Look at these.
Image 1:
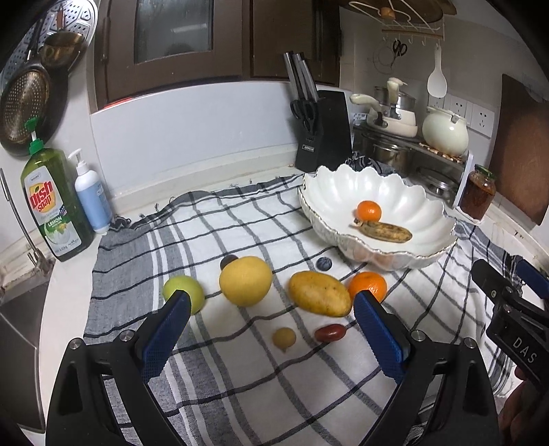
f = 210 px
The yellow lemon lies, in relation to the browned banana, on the left side of it in the image.
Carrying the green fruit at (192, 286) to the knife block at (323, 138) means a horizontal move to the right in the frame.
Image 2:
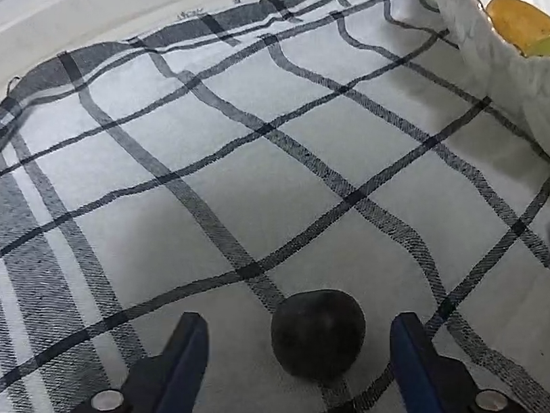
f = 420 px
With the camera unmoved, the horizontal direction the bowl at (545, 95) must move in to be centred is left.
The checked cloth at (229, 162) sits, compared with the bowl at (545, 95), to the left in the photo.
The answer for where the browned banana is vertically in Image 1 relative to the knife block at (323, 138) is down.
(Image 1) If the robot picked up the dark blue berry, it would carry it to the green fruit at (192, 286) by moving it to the left in the frame.
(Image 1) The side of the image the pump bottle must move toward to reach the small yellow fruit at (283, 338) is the right.
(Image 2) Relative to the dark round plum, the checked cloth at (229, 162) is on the left in the image.
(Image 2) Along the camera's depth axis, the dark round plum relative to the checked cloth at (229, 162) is closer.
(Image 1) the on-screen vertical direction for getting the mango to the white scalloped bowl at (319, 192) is up
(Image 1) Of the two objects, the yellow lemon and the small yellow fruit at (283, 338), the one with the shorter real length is the small yellow fruit.
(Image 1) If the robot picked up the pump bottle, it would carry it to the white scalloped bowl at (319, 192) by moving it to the right in the frame.
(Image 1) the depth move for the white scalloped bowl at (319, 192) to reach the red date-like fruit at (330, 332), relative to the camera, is closer
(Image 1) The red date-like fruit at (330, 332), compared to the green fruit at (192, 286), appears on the right side in the image.
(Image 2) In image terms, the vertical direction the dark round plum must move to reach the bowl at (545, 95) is up.
